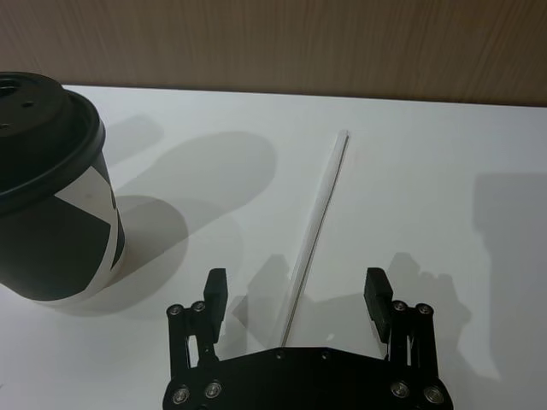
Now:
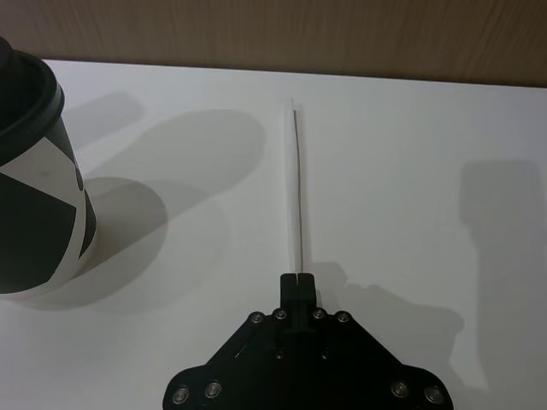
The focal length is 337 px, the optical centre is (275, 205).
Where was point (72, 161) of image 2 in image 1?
[108, 183]
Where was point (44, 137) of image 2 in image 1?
[91, 166]
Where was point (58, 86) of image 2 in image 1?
[100, 121]
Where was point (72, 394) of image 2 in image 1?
[107, 390]
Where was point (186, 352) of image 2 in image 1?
hidden
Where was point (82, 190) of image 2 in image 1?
[115, 208]
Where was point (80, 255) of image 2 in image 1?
[112, 266]
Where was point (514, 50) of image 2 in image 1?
[511, 72]
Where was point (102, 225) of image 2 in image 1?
[130, 239]
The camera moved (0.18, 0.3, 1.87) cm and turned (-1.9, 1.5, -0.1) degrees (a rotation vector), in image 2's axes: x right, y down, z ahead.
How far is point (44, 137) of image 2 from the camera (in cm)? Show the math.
Same point in image 1: (91, 166)
Lens distortion: small
Without the rotation = (91, 166) rotated by (1.9, -1.5, 0.1) degrees = (79, 154)
Disparity in x = 79 - 44 = 35 px
Pixels from centre = 79 - 275 = -196 px
Depth = (focal length · move right - pixels from centre · move ahead) / disparity = (337 · 0.18 - (-196) · 1.87) / 35 = (60.66 - (-366.52)) / 35 = 427.18 / 35 = 12.2 cm
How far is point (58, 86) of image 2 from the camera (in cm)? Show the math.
Same point in image 1: (100, 121)
Lens distortion: small
Without the rotation = (100, 121) rotated by (1.9, -1.5, 0.1) degrees = (87, 107)
Disparity in x = 87 - 58 = 29 px
Pixels from centre = 87 - 275 = -188 px
Depth = (focal length · move right - pixels from centre · move ahead) / disparity = (337 · 0.18 - (-188) · 1.87) / 29 = (60.66 - (-351.56)) / 29 = 412.22 / 29 = 14.2 cm
